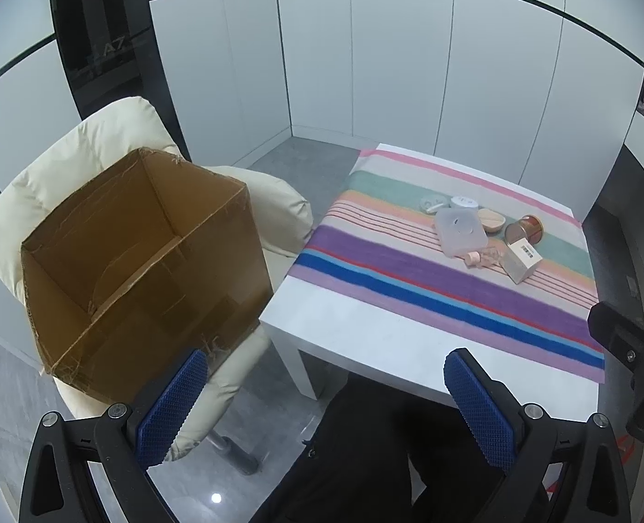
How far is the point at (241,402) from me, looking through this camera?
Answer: about 704 millimetres
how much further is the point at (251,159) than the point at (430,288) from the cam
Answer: about 1087 millimetres
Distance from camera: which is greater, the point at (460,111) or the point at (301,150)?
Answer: the point at (301,150)
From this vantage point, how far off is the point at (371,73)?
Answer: about 1143 millimetres
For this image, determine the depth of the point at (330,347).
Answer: about 342 millimetres
